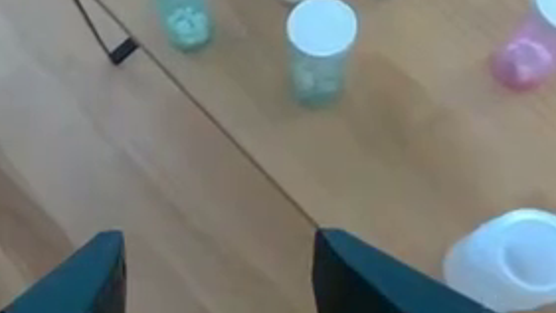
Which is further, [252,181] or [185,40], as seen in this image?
[252,181]

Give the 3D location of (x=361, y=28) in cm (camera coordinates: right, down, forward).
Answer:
(3.9, -6.3, 32.3)

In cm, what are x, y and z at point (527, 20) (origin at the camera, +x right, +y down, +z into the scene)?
(9.7, -5.4, 27.3)

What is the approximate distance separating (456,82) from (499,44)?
0.027m

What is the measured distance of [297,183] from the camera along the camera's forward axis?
30.0 centimetres

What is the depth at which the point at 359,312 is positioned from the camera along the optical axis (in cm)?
9.0

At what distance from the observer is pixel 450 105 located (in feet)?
1.019

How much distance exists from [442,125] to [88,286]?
0.251 metres

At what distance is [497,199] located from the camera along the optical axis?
0.978 feet

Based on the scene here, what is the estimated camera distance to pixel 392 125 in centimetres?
30.8

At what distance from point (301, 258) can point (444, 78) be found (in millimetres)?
173

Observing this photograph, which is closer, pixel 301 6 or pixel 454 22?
pixel 301 6

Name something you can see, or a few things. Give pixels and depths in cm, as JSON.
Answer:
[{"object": "wide white jar", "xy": [523, 264], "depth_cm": 22.8}]

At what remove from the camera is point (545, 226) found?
231 millimetres

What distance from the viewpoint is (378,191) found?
30.0 cm

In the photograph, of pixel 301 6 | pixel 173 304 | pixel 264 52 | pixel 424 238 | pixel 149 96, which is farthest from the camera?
pixel 149 96

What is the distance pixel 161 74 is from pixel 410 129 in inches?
9.12

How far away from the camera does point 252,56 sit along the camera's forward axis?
31.9 centimetres
